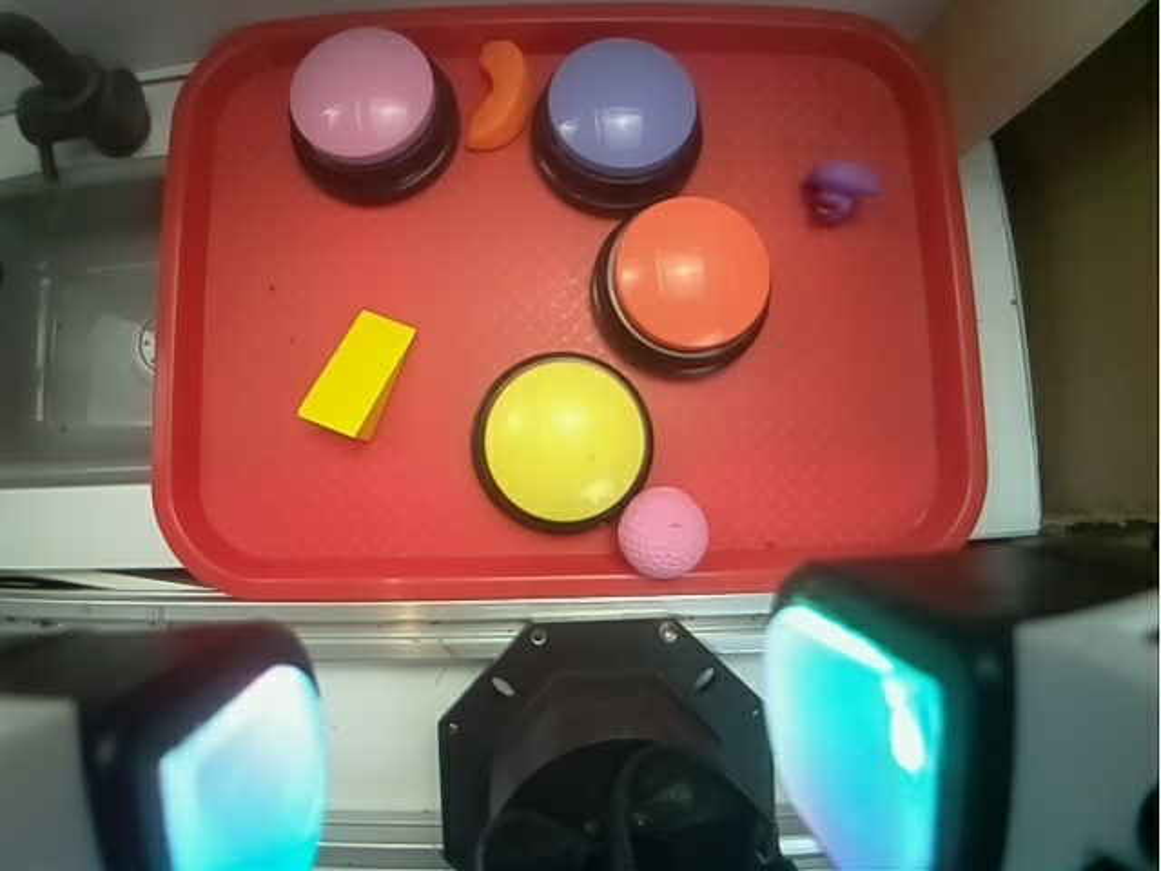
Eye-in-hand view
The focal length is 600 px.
Tell me how wide the small yellow wedge block is. Give it in metres.
0.033
Calculate the distance from the yellow button seen at (563,440) to the red tray seen at (873,454). Give it in metres.
0.161
Depth reading at the small yellow wedge block in metres?
0.282
